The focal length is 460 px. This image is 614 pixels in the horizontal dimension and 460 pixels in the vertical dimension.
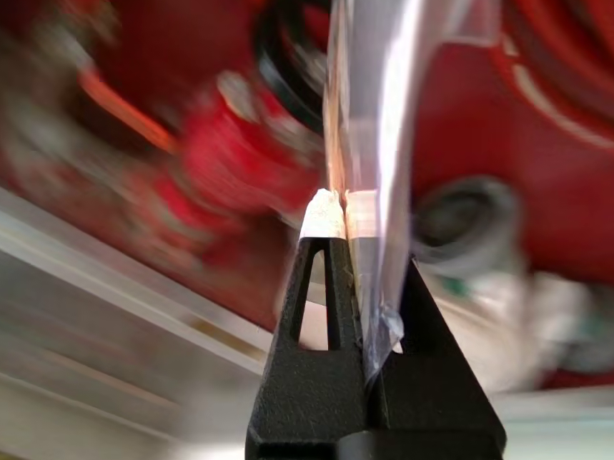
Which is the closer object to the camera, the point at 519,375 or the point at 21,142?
the point at 21,142

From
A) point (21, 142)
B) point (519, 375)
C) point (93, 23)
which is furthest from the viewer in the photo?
point (519, 375)

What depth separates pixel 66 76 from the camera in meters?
0.339

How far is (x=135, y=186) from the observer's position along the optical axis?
42.9cm

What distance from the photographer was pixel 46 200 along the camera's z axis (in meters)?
0.405

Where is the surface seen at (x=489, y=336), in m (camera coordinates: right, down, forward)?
(0.178, 0.105, 0.454)

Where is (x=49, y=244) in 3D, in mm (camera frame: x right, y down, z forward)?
(-223, 13, 401)

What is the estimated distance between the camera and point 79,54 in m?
0.308

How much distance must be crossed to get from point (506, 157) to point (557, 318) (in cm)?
17.8

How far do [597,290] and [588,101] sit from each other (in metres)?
0.281

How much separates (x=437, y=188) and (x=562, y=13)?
0.743ft

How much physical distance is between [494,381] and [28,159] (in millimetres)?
520

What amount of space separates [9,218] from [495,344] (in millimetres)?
458

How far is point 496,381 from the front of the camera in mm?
516

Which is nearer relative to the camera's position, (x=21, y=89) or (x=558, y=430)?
(x=21, y=89)

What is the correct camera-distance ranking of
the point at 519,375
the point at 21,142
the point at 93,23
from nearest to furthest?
the point at 93,23 < the point at 21,142 < the point at 519,375

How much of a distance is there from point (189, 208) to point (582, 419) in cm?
42.4

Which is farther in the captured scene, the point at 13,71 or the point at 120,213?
the point at 120,213

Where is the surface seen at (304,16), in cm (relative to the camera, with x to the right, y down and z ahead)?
(-0.2, -12.3, 26.5)

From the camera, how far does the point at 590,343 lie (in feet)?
1.594

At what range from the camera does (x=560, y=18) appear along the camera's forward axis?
264mm

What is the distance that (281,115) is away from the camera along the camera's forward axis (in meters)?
0.301

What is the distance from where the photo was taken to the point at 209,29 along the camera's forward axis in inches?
13.51
